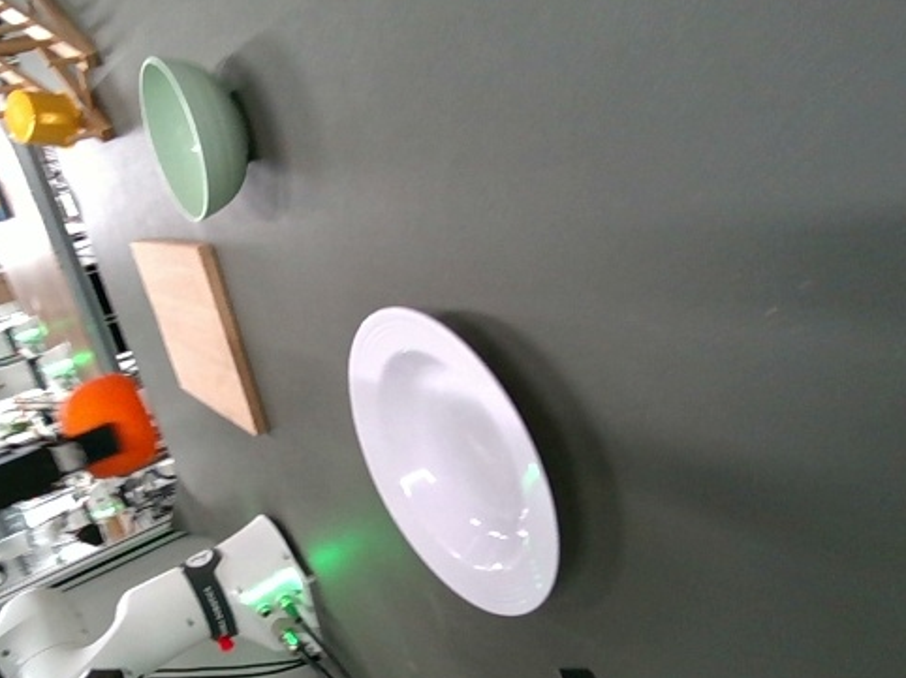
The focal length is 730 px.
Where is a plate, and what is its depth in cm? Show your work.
Position in the image: (446, 442)
Edge pixels: (378, 311), (528, 610)
Span in pixels = √((528 − 378)² + (610 − 311)²) = 335 px
Physical span ≈ 21.3 cm
Distance = focal length × physical span / span in pixels = 730 × 21.3 / 335 = 46.4 cm
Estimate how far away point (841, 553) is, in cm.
29.0
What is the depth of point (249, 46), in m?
0.553
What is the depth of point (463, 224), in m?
0.415
